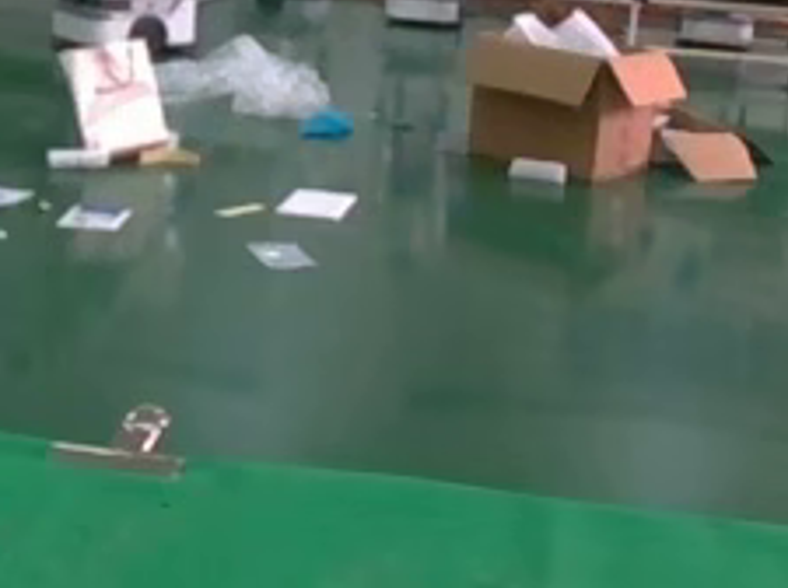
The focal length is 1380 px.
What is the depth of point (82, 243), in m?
3.492
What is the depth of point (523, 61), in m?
4.226
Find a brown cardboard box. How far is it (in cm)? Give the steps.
Pixel: (558, 106)
Opposite edges: (469, 100), (654, 120)
Apparent size = √((654 - 469)² + (120 - 100)²) = 186 px
Physical size ≈ 58.9 cm
Distance from the camera = focal length × physical size / apparent size = 1380 × 58.9 / 186 = 437.0 cm
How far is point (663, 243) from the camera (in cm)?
416.2
